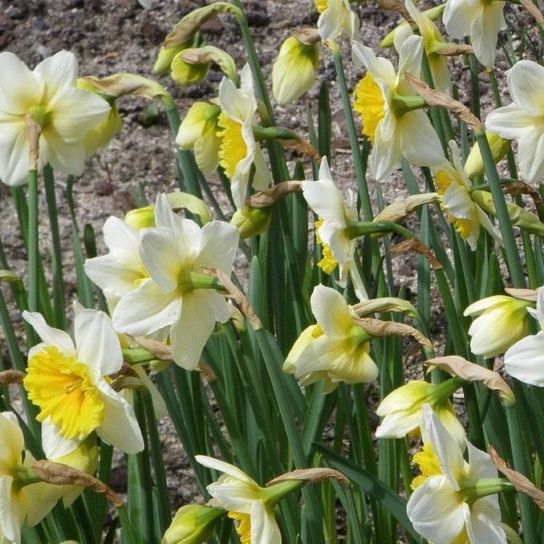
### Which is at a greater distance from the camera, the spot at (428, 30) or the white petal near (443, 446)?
The spot at (428, 30).

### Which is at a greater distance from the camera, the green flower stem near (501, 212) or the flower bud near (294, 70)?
The flower bud.

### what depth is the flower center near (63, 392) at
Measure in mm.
692 mm.

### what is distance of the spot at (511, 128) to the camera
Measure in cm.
71.0 cm.

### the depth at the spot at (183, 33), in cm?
92.2 cm.

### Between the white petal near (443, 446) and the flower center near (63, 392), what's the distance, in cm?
20.4 cm.

